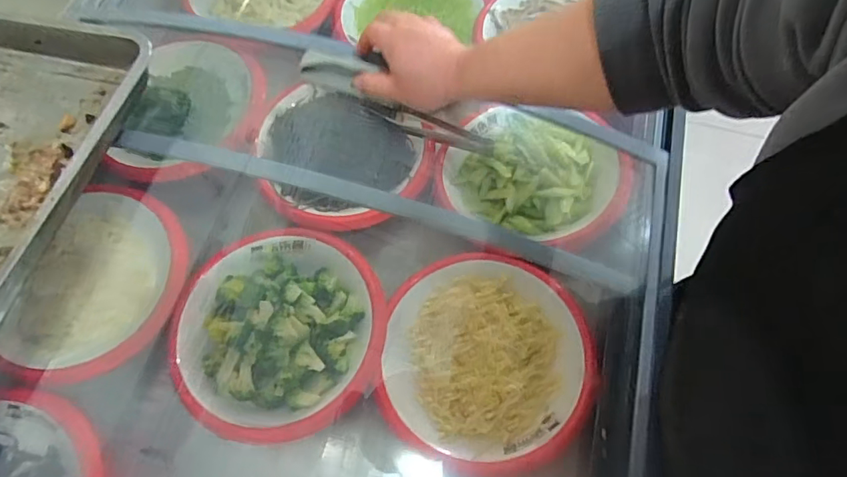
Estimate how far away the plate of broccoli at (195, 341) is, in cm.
71.3
